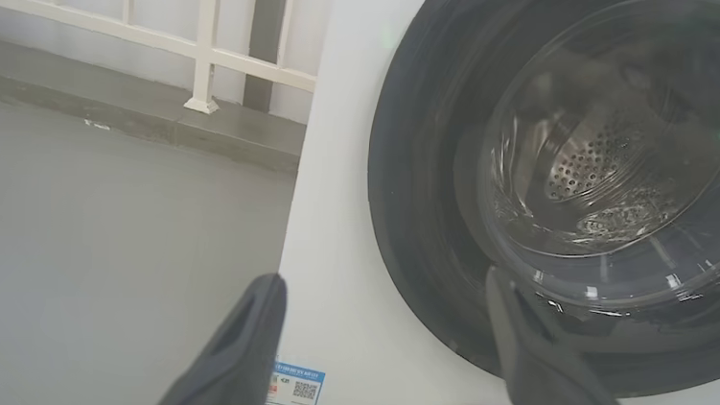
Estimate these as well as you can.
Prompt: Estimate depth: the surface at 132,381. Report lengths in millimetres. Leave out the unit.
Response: 647

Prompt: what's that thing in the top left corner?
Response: it's a white railing standing on a low grey ledge.

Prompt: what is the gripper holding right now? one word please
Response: nothing

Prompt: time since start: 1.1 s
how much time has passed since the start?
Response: 1.1 seconds

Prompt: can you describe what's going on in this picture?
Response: a gripper with two dark fingers is in front of a white front-loading washing machine with a round, dark-rimmed door. through the glass you can see a metal drum with holes in it. off to the left there's a grey floor and a white railing along a low ledge.

